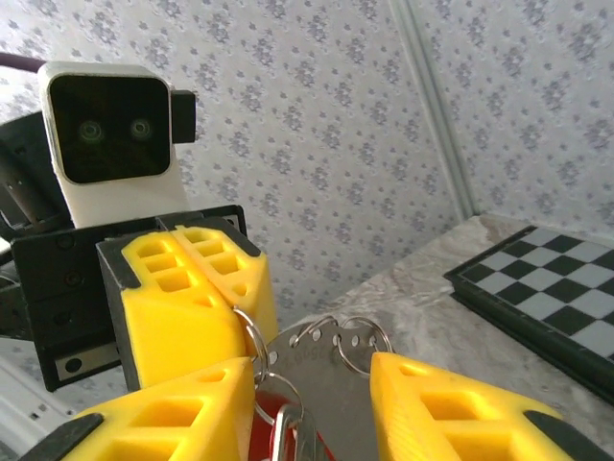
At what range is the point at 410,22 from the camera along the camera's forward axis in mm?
745

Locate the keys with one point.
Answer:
(271, 423)

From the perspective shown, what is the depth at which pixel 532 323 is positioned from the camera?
17.53 inches

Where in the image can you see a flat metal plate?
(321, 358)

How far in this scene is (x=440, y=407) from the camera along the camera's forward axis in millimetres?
72

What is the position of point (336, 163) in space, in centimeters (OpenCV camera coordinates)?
(5.8, -13.9, 77.6)

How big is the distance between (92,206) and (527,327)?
1.561 ft

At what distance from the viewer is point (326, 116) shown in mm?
750

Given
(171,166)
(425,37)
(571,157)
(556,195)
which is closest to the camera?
(171,166)

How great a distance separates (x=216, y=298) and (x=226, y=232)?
4.6 cm

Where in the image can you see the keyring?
(251, 331)

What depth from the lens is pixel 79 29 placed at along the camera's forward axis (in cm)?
59.6

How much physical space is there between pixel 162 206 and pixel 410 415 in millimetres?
156

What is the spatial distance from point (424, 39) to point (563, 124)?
0.32 m

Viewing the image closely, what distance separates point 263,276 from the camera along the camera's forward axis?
0.423ft

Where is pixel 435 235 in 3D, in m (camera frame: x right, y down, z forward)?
(0.300, 0.012, 0.887)

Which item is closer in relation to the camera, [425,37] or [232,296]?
[232,296]

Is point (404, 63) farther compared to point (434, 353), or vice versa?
point (404, 63)

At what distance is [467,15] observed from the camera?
2.104 feet

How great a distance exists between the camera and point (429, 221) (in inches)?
34.34
